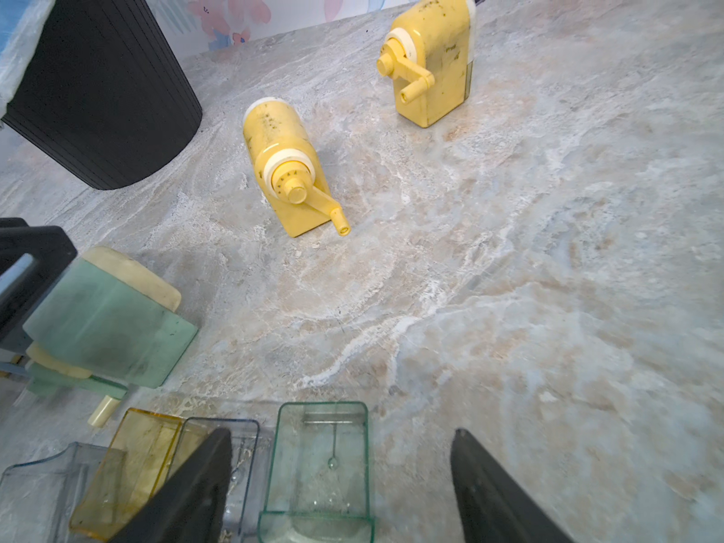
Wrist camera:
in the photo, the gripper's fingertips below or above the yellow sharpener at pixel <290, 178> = below
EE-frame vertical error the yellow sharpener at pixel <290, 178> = up 49mm
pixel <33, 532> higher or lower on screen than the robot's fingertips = lower
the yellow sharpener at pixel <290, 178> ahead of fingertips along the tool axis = 145mm
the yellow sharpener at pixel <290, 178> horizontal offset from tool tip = left 39mm
